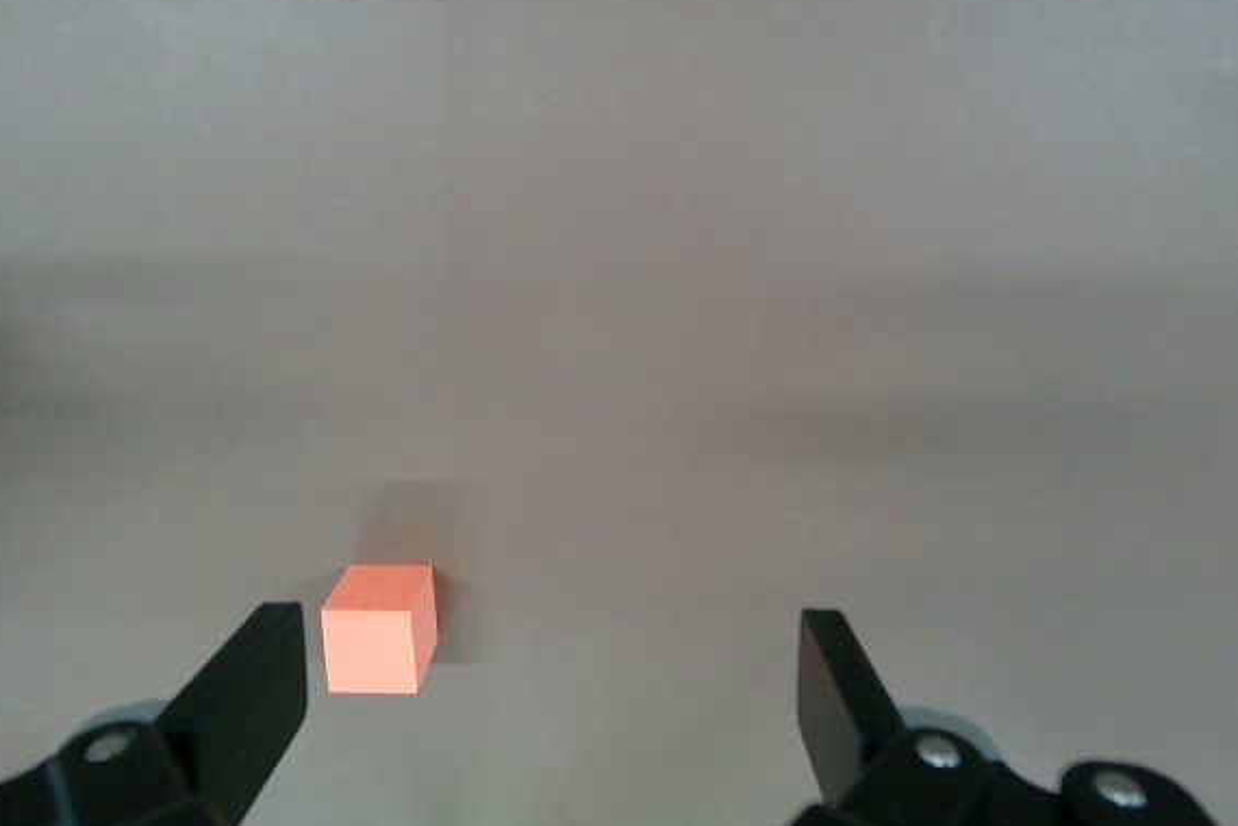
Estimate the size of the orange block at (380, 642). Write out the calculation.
True size ≈ 8.3 cm
Endpoints: (380, 566), (380, 692)
Size in pixels = 692 − 566 = 126 px
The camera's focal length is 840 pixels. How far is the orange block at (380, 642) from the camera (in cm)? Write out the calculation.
Depth = focal length × true size / size in pixels = 840 × 8.3 / 126 = 55.3 cm
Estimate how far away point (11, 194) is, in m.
0.540
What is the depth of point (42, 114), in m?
0.528
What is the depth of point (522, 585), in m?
0.604
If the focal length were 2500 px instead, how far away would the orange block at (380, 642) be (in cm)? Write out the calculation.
Depth = focal length × true size / size in pixels = 2500 × 8.3 / 126 = 164.7 cm
